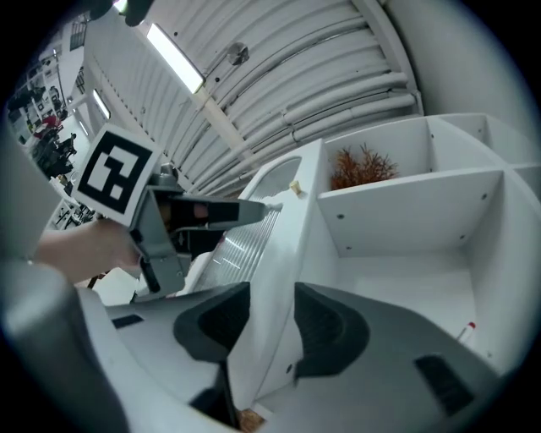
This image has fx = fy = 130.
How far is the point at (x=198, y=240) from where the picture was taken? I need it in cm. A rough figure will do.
about 14 centimetres
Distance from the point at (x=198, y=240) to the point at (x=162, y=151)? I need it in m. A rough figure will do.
about 3.52 metres
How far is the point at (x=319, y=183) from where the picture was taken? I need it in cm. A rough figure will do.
about 26 centimetres
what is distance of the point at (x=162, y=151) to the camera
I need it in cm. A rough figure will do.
about 223 centimetres
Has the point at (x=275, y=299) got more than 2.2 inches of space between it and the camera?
yes
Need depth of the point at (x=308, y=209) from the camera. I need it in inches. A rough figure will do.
about 8 inches
